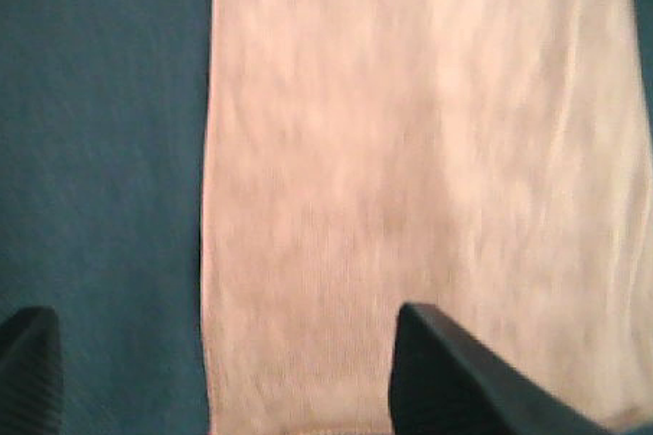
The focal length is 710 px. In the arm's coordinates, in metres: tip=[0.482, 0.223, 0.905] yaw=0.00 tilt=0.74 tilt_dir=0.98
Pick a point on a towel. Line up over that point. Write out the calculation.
Towel: at (417, 144)
Where the gripper would land: (8, 345)
Gap right in the picture ≈ 0.209 m
Gap up in the picture ≈ 0.107 m
Picture right, in the arm's axes = (cos(yaw), sin(yaw)) = (cos(0.00), sin(0.00)) = (1.000, 0.000)
Picture up, in the arm's axes = (-sin(yaw), cos(yaw)) = (0.000, 1.000)
Move = gap right × picture right + gap up × picture up = 0.209 × (1.000, 0.000) + 0.107 × (0.000, 1.000) = (0.209, 0.107) m
Goal = tip + move = (0.482, 0.223) + (0.209, 0.107) = (0.691, 0.330) m
Distance to move = √(0.209² + 0.107²) = 0.235 m
Lined up before moving (within 0.02 m)? 0.235 ≥ 0.02, so no
